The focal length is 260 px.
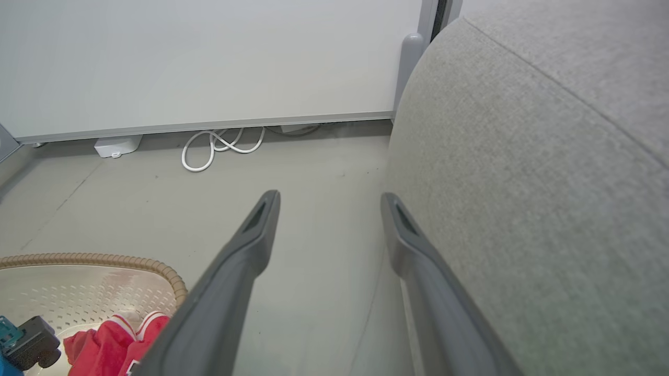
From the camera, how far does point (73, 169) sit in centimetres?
61.2

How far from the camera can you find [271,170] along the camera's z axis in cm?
58.6

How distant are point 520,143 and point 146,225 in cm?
59.0

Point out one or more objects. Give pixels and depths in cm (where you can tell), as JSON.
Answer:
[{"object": "white cord", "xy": [209, 151]}, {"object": "rounded grey seat", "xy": [522, 183], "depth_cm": 11.0}, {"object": "small white box", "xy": [117, 147], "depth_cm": 63.2}]

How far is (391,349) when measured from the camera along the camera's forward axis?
0.331 metres

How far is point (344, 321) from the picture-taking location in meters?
0.358

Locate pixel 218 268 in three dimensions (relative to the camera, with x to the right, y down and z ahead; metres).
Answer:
(-0.032, 0.023, 0.070)

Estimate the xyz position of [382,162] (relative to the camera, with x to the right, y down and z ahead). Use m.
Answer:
(0.115, -0.055, 0.590)

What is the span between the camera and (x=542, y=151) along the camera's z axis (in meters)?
0.106

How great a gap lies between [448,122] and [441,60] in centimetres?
7.2

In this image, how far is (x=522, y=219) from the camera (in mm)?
106

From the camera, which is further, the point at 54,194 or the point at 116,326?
the point at 54,194

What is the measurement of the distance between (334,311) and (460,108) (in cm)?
31.8

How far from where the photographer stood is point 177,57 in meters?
0.484

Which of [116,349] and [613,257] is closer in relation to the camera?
[613,257]

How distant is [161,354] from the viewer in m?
0.050

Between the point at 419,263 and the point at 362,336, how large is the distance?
12.93 inches

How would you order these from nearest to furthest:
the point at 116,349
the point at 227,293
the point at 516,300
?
1. the point at 227,293
2. the point at 516,300
3. the point at 116,349
